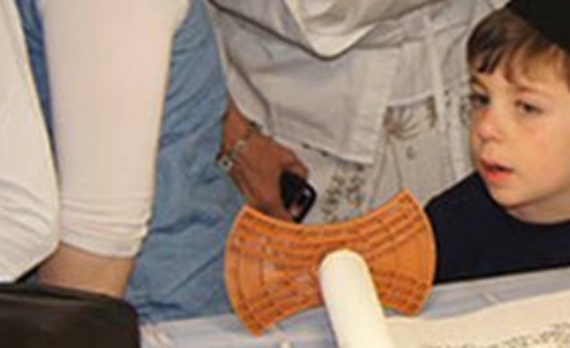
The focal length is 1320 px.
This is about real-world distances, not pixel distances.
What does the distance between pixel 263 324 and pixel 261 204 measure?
426 millimetres

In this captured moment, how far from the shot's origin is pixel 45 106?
1.51m

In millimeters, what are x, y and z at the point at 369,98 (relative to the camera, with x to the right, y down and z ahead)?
(114, -101, 1805)

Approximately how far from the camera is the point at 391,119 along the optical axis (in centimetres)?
185

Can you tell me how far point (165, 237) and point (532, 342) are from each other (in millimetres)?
470

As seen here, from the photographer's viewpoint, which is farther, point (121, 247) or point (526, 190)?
point (526, 190)

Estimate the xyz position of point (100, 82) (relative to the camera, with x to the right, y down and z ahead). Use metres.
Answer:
(-0.19, -0.09, 1.37)

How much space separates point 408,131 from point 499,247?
0.22 m

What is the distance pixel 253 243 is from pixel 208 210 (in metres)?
0.22

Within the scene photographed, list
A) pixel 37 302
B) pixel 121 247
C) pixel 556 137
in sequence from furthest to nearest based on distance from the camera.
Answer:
pixel 556 137
pixel 121 247
pixel 37 302

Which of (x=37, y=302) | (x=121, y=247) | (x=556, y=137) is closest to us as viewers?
(x=37, y=302)

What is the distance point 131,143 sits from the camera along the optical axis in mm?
1393

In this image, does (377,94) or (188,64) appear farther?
(377,94)

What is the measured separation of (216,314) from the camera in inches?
59.2

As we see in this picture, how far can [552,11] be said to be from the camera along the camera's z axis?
168 cm

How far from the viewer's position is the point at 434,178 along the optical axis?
6.21 ft

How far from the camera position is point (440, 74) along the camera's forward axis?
1.84 metres

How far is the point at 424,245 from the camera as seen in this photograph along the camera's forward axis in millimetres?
1376

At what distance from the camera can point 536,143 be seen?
1.70 m

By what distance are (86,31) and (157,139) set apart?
0.15 metres

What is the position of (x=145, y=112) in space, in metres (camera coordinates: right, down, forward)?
(-0.15, -0.06, 1.39)

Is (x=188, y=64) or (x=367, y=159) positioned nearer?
(x=188, y=64)

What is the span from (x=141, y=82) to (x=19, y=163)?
0.15m
